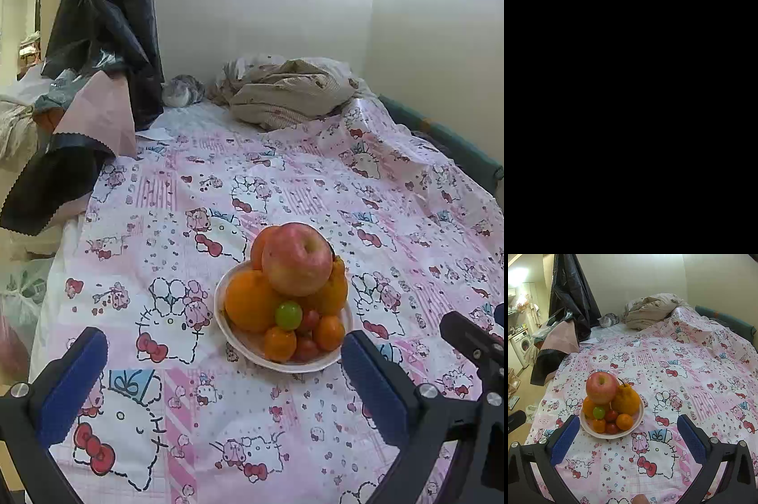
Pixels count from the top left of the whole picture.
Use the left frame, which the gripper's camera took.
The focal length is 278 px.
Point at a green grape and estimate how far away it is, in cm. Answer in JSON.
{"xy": [288, 315], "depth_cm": 29.8}
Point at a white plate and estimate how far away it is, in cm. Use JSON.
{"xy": [266, 361], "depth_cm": 29.7}
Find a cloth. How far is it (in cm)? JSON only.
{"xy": [378, 197], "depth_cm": 66.4}
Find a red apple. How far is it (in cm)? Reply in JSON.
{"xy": [297, 259], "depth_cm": 27.6}
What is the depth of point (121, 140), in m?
0.587
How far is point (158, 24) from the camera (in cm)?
109.3
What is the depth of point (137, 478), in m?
0.192
